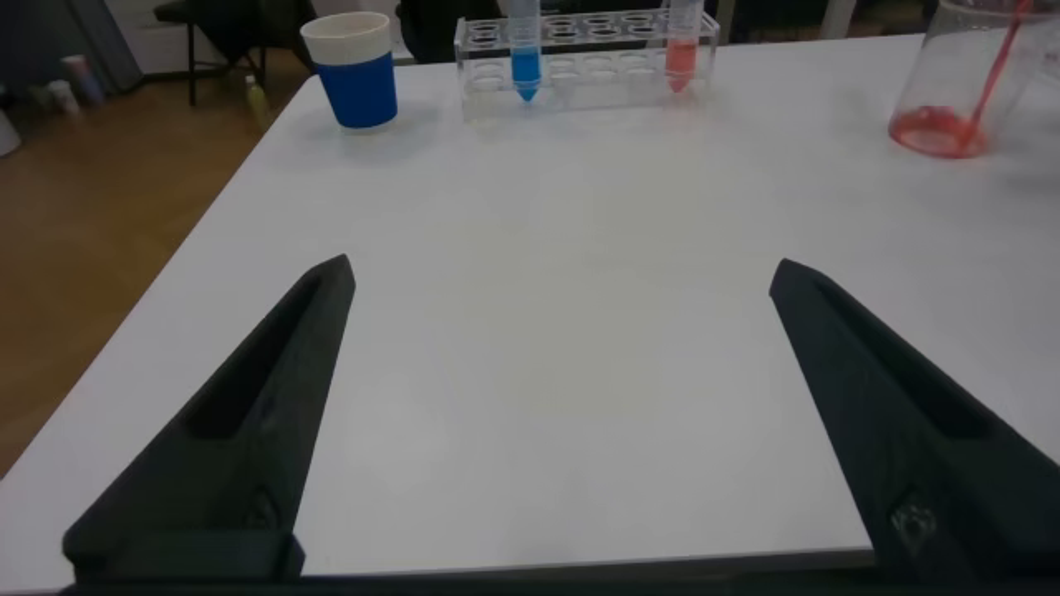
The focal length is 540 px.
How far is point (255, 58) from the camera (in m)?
2.855
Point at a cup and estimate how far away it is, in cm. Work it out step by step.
Position in the image: (348, 38)
Edges: (318, 75), (394, 67)
Apparent size = √((394 − 318)² + (75 − 67)²) = 76 px
Physical size ≈ 6.6 cm
Depth = focal length × physical size ÷ apparent size = 540 × 6.6 ÷ 76 = 46.9 cm
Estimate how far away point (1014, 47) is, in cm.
35.8
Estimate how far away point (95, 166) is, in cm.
206.9
